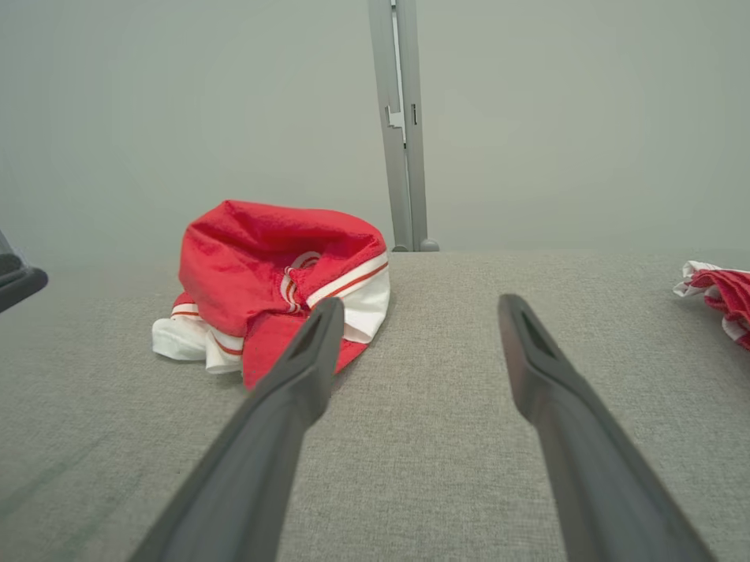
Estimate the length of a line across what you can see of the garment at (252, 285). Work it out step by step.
True size ≈ 16.0 cm
Opposite edges: (180, 260), (379, 329)
Apparent size = √((379 - 180)² + (329 - 260)²) = 211 px
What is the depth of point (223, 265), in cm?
30.2
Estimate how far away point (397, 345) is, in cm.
30.4
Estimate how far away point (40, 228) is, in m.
0.898
